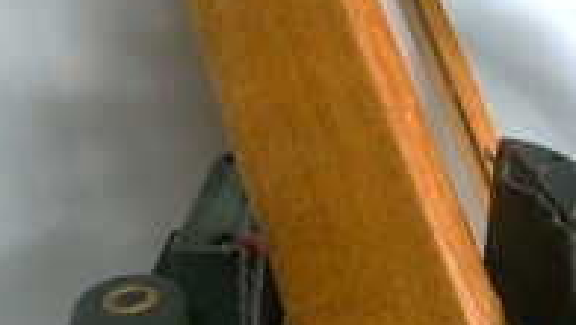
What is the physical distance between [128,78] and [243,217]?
8.8 centimetres

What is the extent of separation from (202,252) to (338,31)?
3.3 cm

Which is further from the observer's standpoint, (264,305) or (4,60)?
(4,60)

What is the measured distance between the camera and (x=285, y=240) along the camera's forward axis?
83mm

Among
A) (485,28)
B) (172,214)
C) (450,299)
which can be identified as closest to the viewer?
(450,299)

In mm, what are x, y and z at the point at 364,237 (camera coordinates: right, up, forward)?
(10, -10, 80)

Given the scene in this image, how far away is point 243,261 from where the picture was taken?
0.08 metres

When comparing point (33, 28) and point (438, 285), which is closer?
point (438, 285)

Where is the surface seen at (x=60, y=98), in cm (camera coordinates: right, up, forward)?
(-5.1, 1.4, 15.0)

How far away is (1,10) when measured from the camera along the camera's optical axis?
0.15 m

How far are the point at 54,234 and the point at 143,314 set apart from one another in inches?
2.87

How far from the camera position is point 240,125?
8.7cm

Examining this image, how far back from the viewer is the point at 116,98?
15.6 centimetres

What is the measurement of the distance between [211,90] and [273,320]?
95mm

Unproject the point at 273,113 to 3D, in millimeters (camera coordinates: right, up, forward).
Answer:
(-2, 6, 86)

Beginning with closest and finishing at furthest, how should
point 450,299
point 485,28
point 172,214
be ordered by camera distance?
point 450,299 < point 172,214 < point 485,28

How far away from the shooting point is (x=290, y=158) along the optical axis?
0.08m

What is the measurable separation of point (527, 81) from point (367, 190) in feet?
0.61

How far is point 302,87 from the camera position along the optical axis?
0.09 m

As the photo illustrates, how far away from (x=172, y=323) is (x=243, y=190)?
2.8 cm

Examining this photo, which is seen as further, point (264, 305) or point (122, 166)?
point (122, 166)

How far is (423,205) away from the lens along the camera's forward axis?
79 millimetres

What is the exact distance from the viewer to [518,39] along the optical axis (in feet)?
0.84
